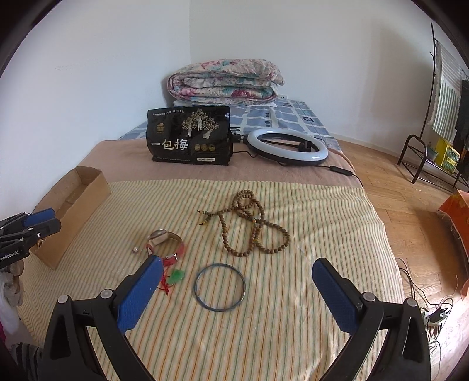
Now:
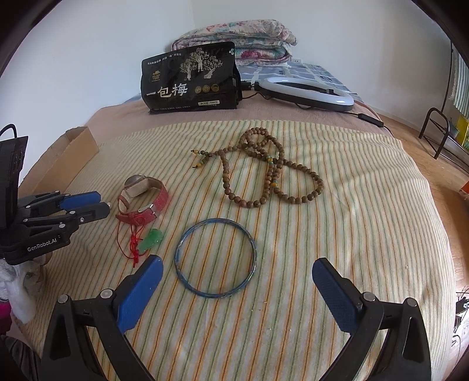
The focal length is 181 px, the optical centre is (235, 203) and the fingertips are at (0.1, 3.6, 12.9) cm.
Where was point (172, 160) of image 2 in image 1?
[182, 215]
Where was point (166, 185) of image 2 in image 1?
[181, 237]
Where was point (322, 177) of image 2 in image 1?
[290, 233]
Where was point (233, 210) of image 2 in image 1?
[230, 258]
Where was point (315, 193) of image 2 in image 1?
[283, 246]
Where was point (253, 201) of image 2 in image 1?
[243, 252]
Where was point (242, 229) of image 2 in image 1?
[236, 271]
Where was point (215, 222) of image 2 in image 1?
[218, 266]
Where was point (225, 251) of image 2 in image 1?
[226, 284]
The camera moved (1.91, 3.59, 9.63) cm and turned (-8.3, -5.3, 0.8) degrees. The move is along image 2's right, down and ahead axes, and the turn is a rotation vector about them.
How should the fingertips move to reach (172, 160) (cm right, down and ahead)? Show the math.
In image 1: (182, 215)
Lens distortion: too large to triangulate
Depth: about 23.3 cm
Right of the camera: about -8.7 cm
Down from the camera: about -6.0 cm
From the fingertips = (right, down, depth) - fingertips = (-8.7, -6.0, 23.3) - (0.1, 3.6, 12.9) = (-8.8, -9.6, 10.4) cm
Would closing now pinch that exact spot? no
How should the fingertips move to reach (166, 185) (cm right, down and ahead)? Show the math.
In image 1: (181, 237)
Lens distortion: small
Corrected for the turn = (181, 237) rotated by (8.3, 5.3, -0.8) degrees = (200, 211)
Shift in x = 200 - 166 = 34 px
Pixels from centre = 200 - 235 = -35 px
Depth = (focal length * move right - pixels from centre * move ahead) / shift = (181 * 1.91 - (-35) * 9.63) / 34 = (345.71 - (-337.05)) / 34 = 682.76 / 34 = 20.1 cm
Right of the camera: about -8.2 cm
Down from the camera: about -2.1 cm
From the fingertips = (right, down, depth) - fingertips = (-8.2, -2.1, 20.1) - (0.1, 3.6, 12.9) = (-8.3, -5.7, 7.2) cm
Would closing now pinch that exact spot? no
